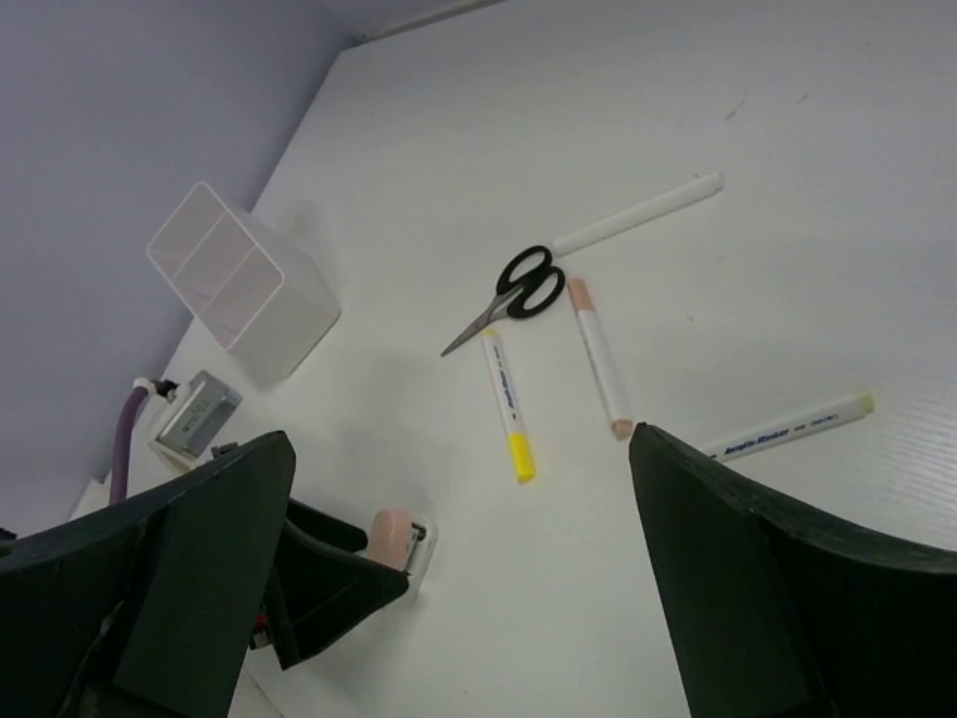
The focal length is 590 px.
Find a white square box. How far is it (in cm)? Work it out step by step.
Pixel: (260, 295)
Endpoints: (173, 214), (312, 347)
Size in pixels = √((312 − 173)² + (347 − 214)²) = 192 px
Actual size ≈ 19.9 cm
Distance from the camera = focal length × actual size / size in pixels = 590 × 19.9 / 192 = 61.2 cm
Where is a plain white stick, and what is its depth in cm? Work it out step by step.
Pixel: (709, 186)
Endpoints: (554, 249), (724, 179)
Size in pixels = √((724 − 554)² + (249 − 179)²) = 184 px
Actual size ≈ 12.2 cm
Distance from the camera = focal length × actual size / size in pixels = 590 × 12.2 / 184 = 39.1 cm
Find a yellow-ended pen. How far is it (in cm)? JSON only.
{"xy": [506, 397], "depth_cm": 40.7}
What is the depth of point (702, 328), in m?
0.34
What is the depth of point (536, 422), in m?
0.39
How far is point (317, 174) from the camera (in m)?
0.74
